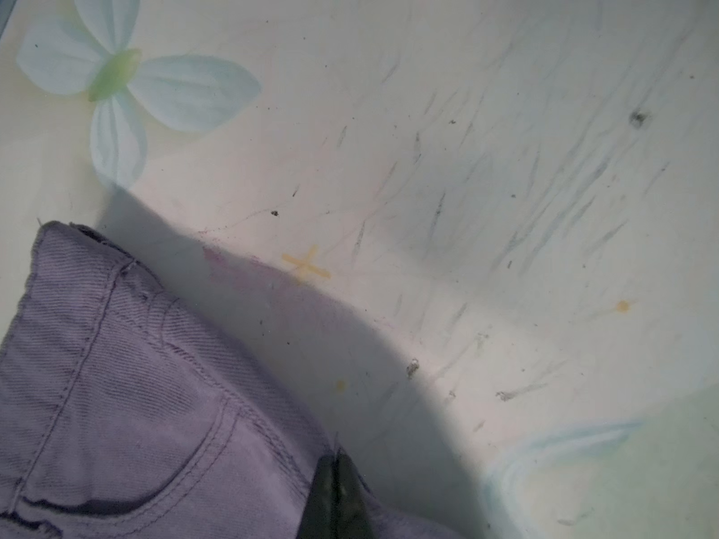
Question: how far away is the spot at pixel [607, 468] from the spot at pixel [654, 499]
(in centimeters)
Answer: 2.3 cm

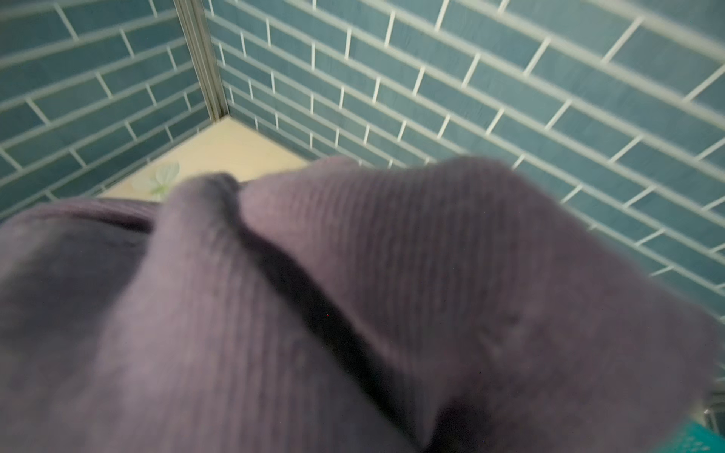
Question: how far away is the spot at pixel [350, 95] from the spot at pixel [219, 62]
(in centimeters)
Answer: 31.2 cm

